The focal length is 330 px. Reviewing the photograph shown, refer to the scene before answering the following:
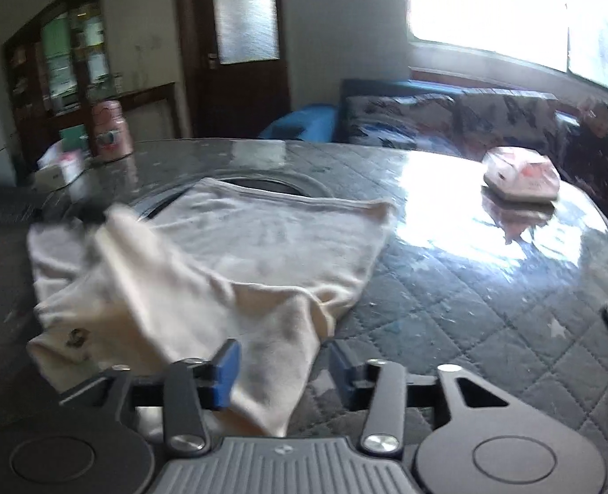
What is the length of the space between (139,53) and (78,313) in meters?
2.754

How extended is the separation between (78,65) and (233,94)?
1860 mm

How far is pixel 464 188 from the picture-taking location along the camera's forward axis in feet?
1.477

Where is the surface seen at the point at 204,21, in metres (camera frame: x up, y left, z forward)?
(1.813, 0.747, 2.083)

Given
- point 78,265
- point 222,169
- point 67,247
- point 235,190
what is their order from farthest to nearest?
point 222,169 > point 235,190 > point 67,247 > point 78,265

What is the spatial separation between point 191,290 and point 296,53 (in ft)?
6.814

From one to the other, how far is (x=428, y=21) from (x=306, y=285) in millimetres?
2702

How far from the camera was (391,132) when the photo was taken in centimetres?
158.3

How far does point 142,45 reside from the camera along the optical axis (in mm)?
2064

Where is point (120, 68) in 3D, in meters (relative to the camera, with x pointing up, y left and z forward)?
(1.568, 1.535, 2.206)

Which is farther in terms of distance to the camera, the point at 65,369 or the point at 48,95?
the point at 48,95

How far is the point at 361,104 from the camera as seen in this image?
67.55 inches

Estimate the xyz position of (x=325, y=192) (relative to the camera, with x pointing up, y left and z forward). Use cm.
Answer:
(7.3, -3.0, 44.0)

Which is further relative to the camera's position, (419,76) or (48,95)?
(48,95)

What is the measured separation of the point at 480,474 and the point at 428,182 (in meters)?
0.473

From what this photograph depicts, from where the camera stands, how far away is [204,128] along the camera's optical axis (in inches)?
97.61

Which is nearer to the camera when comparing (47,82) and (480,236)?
(480,236)

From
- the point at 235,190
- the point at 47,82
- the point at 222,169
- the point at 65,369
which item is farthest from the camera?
the point at 47,82

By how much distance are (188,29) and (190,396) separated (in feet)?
8.892

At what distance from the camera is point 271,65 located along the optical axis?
211.4 cm

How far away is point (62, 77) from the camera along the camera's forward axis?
3.047 metres

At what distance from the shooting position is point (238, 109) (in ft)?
7.743

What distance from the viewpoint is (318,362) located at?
19.1cm
